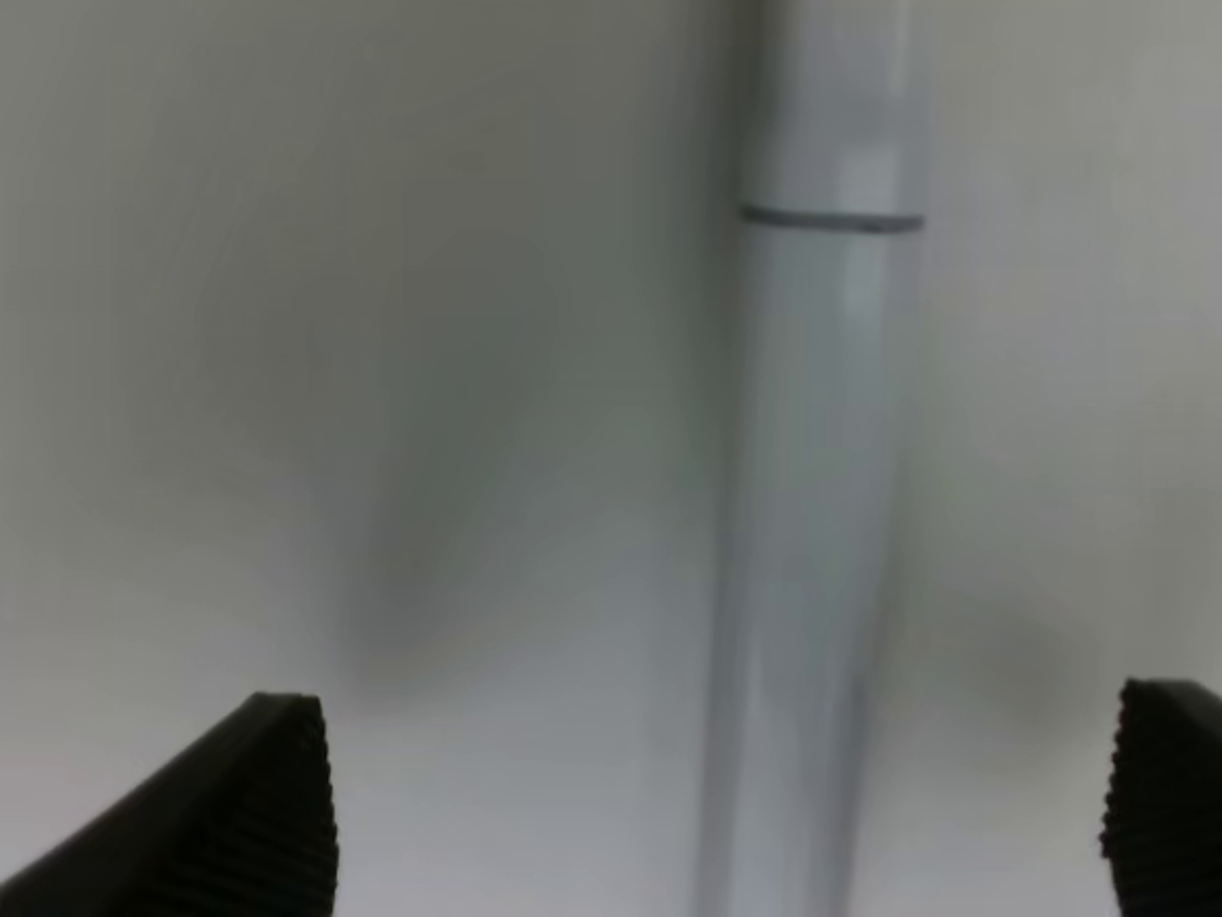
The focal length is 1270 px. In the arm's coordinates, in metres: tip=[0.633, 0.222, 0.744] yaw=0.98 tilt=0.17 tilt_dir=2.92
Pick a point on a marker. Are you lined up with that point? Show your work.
Marker: pixel (817, 541)
Spot straight below the gripper: (716, 713)
Error right in the image ≈ 0.010 m
Error up in the image ≈ 0.019 m
Image right, in the arm's axes = (cos(yaw), sin(yaw)) = (cos(0.98), sin(0.98)) = (0.557, 0.830)
Image up, in the arm's axes = (-sin(yaw), cos(yaw)) = (-0.830, 0.557)
Move = error right × image right + error up × image up = 0.010 × (0.557, 0.830) + 0.019 × (-0.830, 0.557) = (-0.010, 0.019) m
New position = tip + move = (0.633, 0.222) + (-0.010, 0.019) = (0.623, 0.241) m
Length of the move = √((-0.010)² + 0.019²) = 0.021 m
Lined up (within 0.02 m)? 0.021 ≥ 0.02, so no
